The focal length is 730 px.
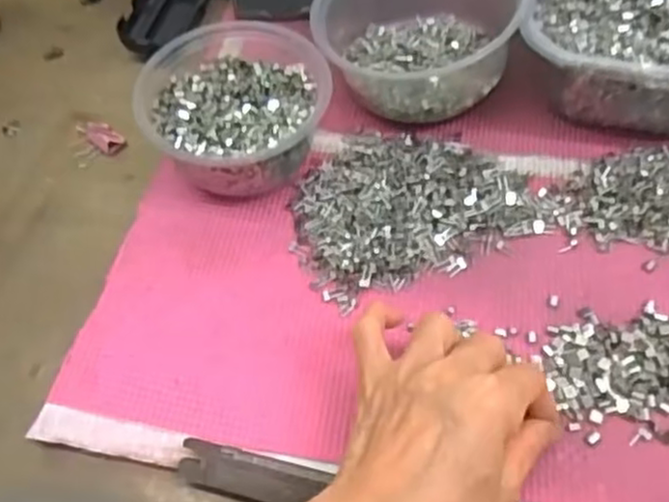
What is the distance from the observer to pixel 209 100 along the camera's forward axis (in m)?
0.463

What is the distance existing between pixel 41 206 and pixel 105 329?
11.7cm

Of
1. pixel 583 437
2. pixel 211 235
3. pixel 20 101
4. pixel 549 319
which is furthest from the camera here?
pixel 20 101

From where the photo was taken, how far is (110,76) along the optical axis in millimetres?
543

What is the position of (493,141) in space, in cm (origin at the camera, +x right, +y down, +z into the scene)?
(10.5, -7.3, 48.4)

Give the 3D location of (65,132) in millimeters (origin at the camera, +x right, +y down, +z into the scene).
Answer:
(-191, -84, 517)

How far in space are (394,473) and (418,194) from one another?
0.197 m

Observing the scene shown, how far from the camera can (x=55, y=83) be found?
547 millimetres

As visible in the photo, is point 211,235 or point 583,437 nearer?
point 583,437

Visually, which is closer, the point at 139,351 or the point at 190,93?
the point at 139,351

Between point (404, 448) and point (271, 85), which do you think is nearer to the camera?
point (404, 448)

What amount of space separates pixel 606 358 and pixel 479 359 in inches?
3.64

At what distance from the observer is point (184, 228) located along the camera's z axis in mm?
450

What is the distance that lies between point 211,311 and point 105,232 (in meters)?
0.099

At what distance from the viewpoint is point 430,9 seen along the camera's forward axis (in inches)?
20.54

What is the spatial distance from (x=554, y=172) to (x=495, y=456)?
223 millimetres

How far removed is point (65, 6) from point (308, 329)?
0.372 m

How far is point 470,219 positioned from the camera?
1.436 feet

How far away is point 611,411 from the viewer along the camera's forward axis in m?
0.371

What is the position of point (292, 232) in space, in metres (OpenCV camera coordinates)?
(-0.025, -0.012, 0.446)

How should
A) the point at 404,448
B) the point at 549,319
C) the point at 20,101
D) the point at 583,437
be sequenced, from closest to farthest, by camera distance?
the point at 404,448
the point at 583,437
the point at 549,319
the point at 20,101

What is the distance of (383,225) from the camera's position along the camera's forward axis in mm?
436

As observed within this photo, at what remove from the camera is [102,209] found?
18.71 inches
